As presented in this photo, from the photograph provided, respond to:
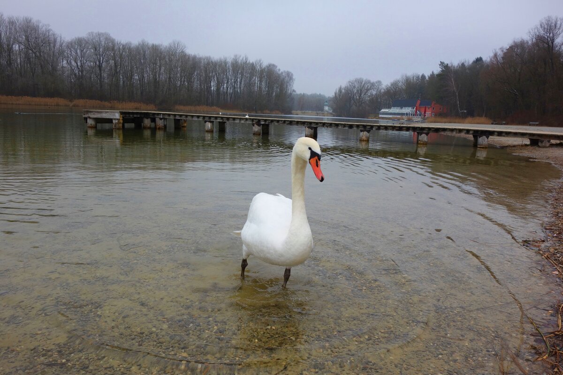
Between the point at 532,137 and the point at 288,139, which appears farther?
the point at 288,139

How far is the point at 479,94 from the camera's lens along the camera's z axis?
66.6 m

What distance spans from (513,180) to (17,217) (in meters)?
13.4

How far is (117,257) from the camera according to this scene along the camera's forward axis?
4.88m

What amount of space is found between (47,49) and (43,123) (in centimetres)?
5892

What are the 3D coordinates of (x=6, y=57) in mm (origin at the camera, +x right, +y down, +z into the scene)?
(-50542, -23955, 67812)

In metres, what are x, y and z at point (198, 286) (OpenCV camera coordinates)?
(-0.96, 1.13, 4.23)

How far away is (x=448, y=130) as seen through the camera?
23.2 metres

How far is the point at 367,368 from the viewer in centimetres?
296

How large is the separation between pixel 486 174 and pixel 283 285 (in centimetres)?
1192

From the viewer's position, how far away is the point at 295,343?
3262mm

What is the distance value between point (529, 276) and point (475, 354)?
2.14 meters

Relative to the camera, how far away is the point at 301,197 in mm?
3814

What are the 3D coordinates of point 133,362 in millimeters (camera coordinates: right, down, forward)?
(-1167, 1383, 2916)

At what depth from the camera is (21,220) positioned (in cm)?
606

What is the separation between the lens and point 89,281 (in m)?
4.16

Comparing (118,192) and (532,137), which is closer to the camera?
(118,192)

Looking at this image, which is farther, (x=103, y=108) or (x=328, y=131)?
(x=103, y=108)

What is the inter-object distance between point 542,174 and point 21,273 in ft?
50.6

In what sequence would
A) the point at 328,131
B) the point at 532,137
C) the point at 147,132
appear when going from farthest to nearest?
the point at 328,131, the point at 147,132, the point at 532,137

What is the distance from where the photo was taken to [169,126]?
36.1 metres

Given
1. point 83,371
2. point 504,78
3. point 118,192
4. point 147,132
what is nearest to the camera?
point 83,371

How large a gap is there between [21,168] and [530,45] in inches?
2559
